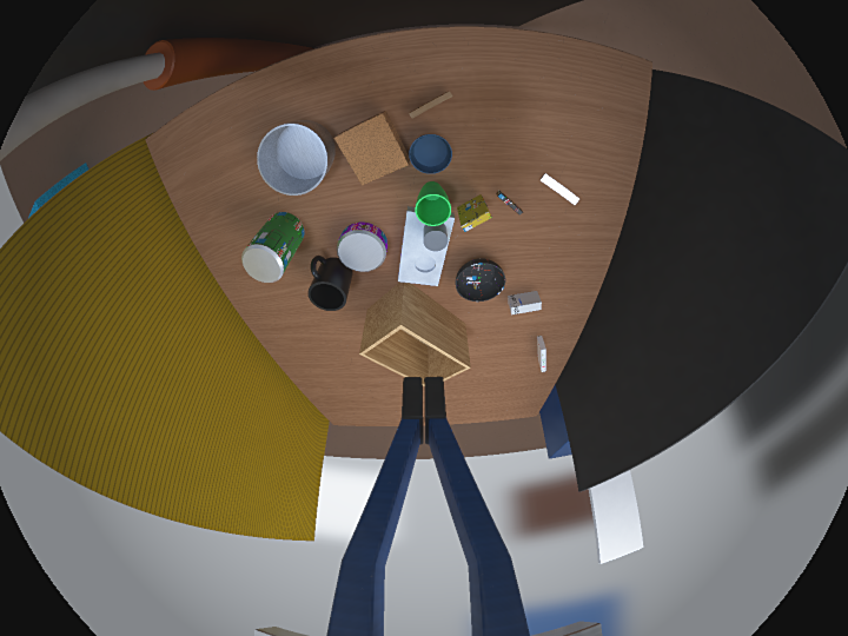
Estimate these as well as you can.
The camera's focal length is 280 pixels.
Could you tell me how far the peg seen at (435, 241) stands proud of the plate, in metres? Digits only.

0.033

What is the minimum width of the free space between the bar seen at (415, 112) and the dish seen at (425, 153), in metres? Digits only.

0.028

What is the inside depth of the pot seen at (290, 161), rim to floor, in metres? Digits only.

0.051

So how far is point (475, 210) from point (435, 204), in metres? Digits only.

0.062

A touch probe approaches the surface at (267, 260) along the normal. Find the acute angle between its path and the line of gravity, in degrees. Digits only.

1

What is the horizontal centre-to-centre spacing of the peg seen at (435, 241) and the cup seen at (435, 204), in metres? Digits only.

0.063

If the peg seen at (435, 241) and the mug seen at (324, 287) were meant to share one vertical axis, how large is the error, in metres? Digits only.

0.210

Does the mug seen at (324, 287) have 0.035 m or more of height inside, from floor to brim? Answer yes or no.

Yes.

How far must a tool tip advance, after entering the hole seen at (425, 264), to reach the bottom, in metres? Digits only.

0.007

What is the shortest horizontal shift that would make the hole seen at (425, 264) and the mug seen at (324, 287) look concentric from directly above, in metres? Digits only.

0.174

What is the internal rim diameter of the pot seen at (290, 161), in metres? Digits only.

0.102

